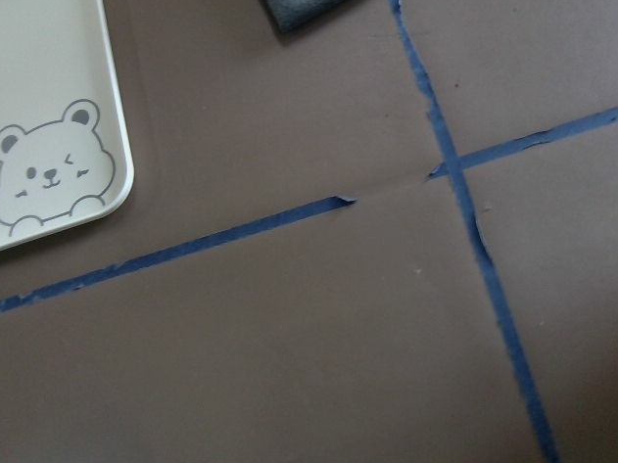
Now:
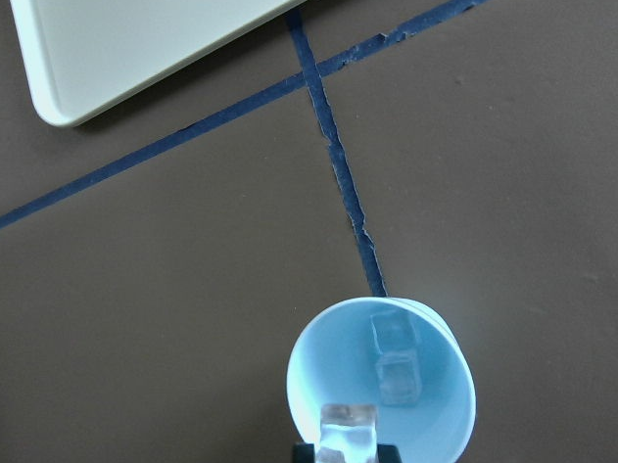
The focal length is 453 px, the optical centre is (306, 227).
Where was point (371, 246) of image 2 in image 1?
out of view
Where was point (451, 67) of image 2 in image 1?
[61, 330]
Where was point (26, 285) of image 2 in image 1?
out of view
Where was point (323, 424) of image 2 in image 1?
out of view
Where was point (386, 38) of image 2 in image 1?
[22, 299]
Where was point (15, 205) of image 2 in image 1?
out of view
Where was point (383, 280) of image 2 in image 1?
out of view
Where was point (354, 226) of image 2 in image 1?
out of view
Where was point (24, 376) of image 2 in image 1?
out of view
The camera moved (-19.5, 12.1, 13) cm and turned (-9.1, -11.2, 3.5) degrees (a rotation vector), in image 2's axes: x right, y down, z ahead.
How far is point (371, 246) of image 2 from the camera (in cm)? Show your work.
In image 1: out of view, so can't triangulate
Estimated depth: about 27.0 cm
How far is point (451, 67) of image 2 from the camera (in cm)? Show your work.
In image 1: (61, 330)
Lens distortion: small
Without the rotation = (61, 330) rotated by (9.1, 11.2, -3.5) degrees = (174, 262)
Parallax in x = 174 - 451 = -277 px
Pixels from centre = 174 - 306 = -132 px
Depth = (focal length * move right - pixels from centre * move ahead) / parallax = (453 * (-19.5) - (-132) * 13) / (-277) = (-8833.5 - (-1716)) / (-277) = -7117.5 / (-277) = 25.7 cm
